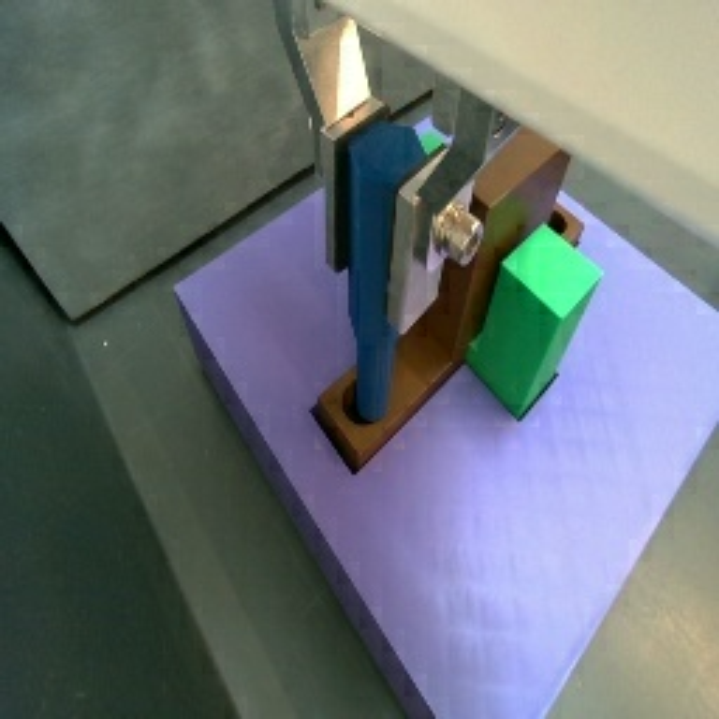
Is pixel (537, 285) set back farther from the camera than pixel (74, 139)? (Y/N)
N.
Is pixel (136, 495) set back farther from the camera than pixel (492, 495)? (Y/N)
Y.
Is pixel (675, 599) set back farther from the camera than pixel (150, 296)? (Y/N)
N.
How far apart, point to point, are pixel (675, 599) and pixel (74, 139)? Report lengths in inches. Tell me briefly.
Best guess: 16.3 inches.
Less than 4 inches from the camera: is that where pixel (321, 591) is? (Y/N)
N.
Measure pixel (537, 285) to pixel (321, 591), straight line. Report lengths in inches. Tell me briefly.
Close to 6.0 inches.
